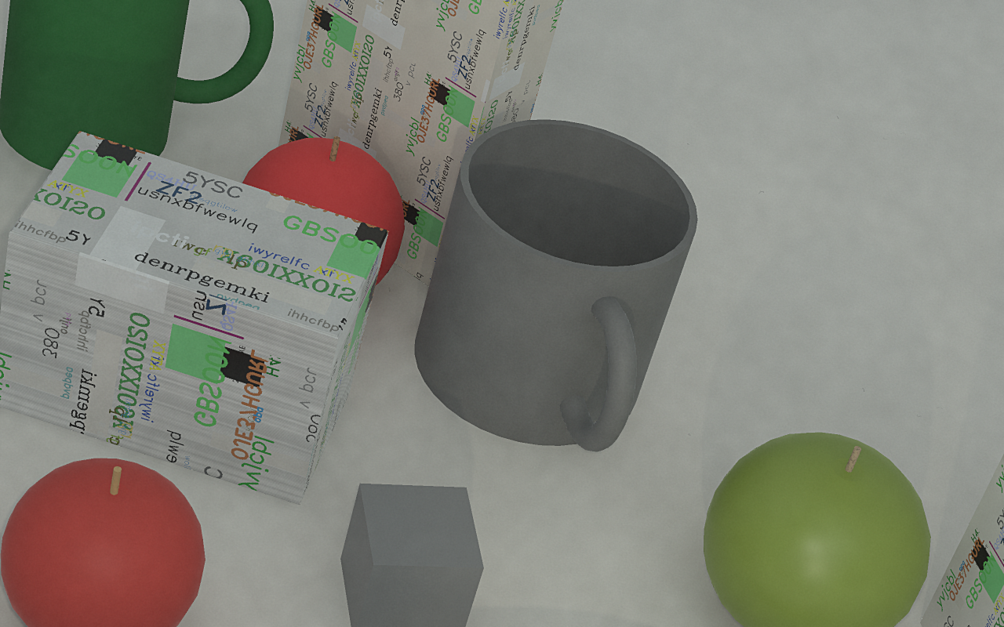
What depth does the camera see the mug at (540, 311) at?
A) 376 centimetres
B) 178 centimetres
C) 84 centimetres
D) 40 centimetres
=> C)
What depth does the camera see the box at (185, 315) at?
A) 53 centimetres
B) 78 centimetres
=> B)
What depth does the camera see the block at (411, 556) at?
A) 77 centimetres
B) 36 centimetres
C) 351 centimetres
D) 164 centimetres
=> A)
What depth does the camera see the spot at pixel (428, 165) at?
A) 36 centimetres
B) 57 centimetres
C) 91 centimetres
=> C)
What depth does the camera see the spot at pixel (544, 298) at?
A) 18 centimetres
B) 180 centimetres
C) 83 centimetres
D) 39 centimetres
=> C)
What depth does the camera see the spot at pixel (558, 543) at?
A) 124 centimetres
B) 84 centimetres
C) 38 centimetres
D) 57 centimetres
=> B)
